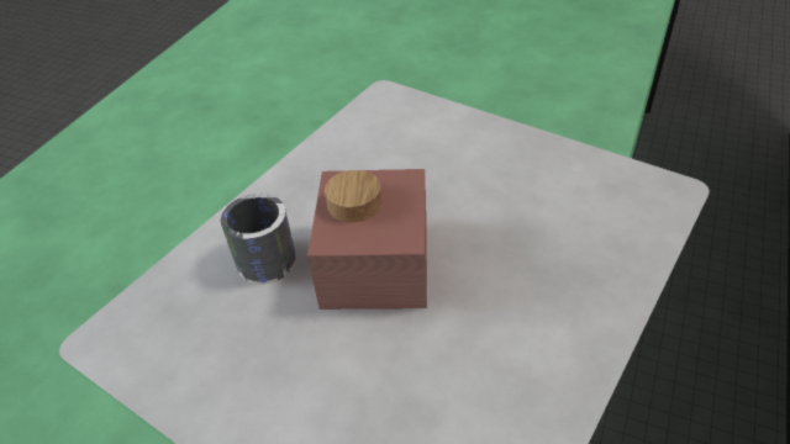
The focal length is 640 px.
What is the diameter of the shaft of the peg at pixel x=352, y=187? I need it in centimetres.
4.0 centimeters

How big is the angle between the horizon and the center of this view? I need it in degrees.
44 degrees

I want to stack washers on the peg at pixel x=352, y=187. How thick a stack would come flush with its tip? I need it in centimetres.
1.5 centimeters

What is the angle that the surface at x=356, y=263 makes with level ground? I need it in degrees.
90 degrees

